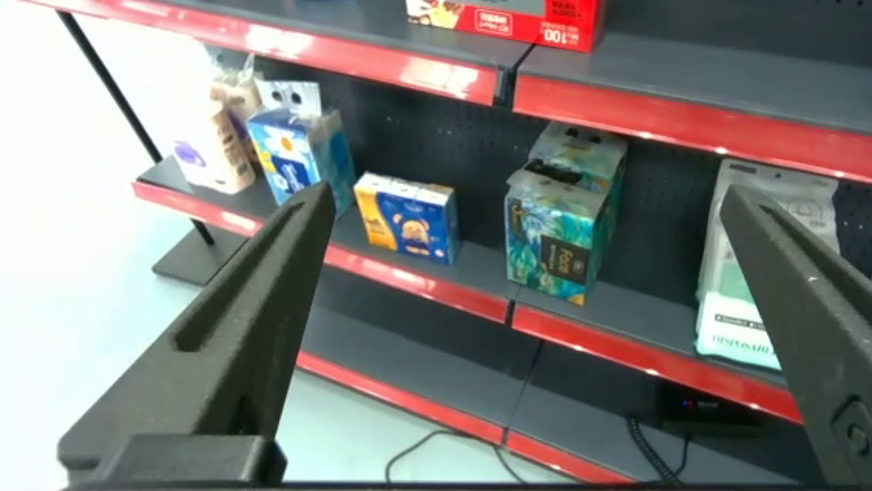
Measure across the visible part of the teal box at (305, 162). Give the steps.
Actual size ≈ 15.1 cm
Opposite edges: (265, 174), (348, 151)
Size in pixels = √((348 − 265)² + (174 − 151)²) = 86 px
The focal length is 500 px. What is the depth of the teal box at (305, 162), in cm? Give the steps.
Depth = focal length × actual size / size in pixels = 500 × 15.1 / 86 = 87.8 cm
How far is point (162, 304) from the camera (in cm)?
130.4
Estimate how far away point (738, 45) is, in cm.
57.3
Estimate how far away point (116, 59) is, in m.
1.288
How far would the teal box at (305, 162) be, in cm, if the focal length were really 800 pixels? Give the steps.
Depth = focal length × actual size / size in pixels = 800 × 15.1 / 86 = 140.5 cm
